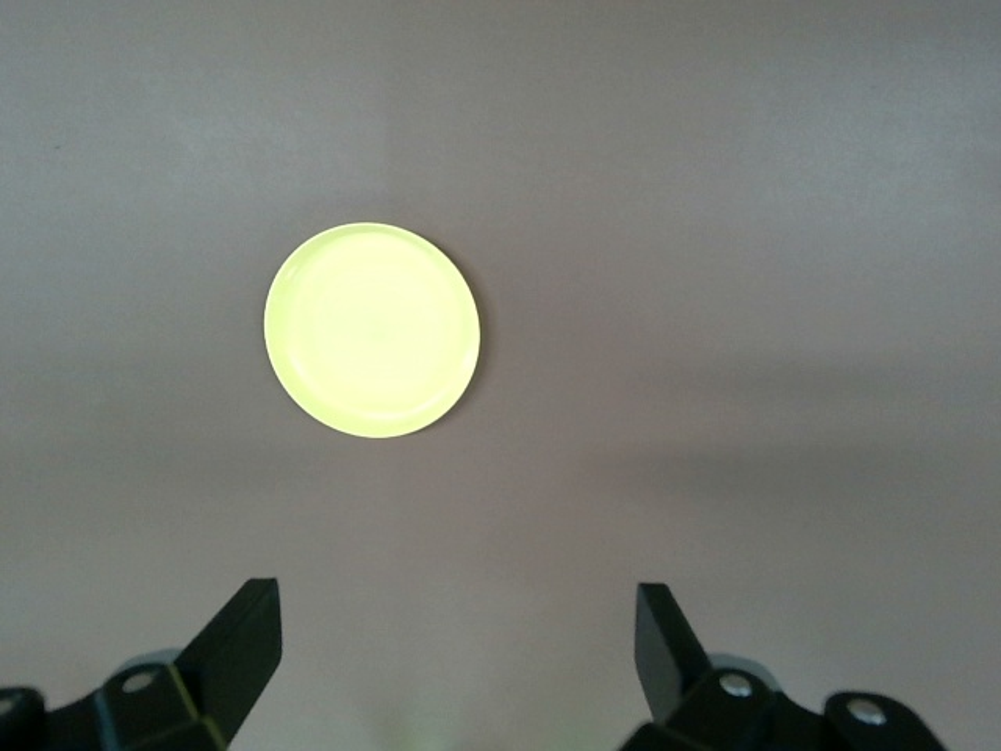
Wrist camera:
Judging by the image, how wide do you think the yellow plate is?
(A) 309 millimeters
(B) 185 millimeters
B
